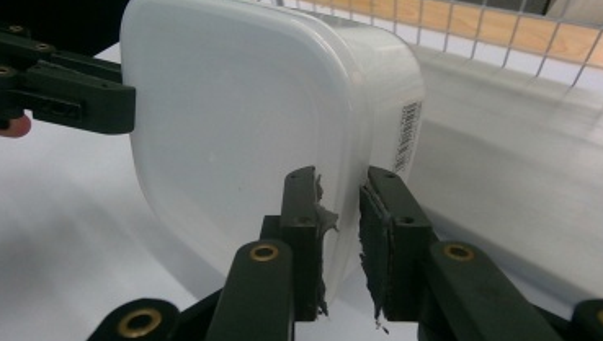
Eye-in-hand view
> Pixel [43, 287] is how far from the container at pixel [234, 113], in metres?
About 0.215 m apart.
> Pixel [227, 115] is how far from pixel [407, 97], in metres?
About 0.067 m apart.
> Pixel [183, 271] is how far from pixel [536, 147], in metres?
About 0.246 m apart.
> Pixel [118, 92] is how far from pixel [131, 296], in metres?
About 0.140 m apart.
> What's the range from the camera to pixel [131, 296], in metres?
0.230 m or so.
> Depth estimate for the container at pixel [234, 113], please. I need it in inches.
5.3 in from the camera.
